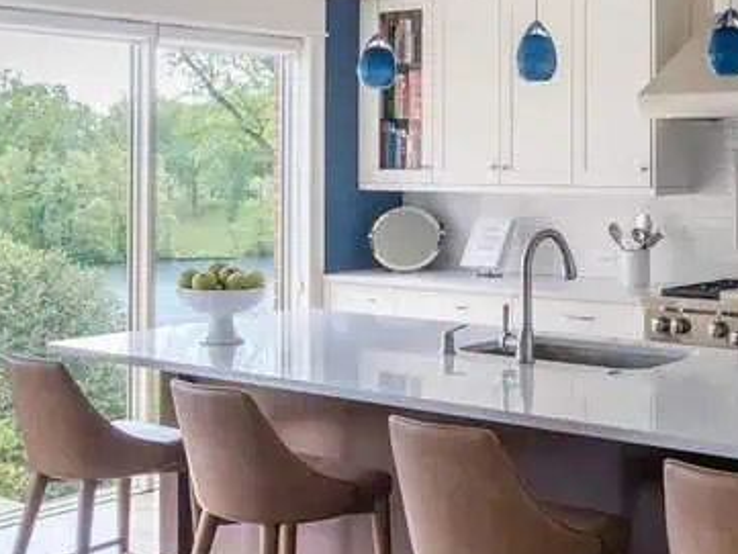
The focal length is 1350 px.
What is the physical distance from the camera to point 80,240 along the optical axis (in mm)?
5926

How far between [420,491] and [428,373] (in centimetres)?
70

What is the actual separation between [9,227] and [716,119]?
3.06 meters

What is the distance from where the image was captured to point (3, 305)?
5.71 metres

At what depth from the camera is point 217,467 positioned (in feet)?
11.4

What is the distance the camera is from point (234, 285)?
417cm

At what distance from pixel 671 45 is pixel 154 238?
8.03 feet

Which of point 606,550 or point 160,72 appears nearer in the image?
point 606,550

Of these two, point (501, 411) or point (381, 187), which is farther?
point (381, 187)

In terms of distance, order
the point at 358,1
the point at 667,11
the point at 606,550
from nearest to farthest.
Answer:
the point at 606,550 → the point at 667,11 → the point at 358,1

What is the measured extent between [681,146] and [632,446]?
9.63ft

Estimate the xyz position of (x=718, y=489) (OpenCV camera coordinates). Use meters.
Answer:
(0.63, 0.38, 2.38)

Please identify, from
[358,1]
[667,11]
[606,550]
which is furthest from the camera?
[358,1]

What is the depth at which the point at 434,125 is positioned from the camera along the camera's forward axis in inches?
266

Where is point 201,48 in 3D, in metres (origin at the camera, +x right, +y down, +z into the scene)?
(-0.76, -1.06, 6.38)

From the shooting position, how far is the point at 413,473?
117 inches

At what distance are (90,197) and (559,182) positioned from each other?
81.8 inches

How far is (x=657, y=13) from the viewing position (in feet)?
19.1

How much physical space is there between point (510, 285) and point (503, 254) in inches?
19.2

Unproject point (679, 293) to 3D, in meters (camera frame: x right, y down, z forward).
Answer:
(1.32, 0.07, 5.63)

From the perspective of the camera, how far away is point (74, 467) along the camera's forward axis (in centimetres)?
396

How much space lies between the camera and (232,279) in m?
4.18

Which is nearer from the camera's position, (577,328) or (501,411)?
(501,411)
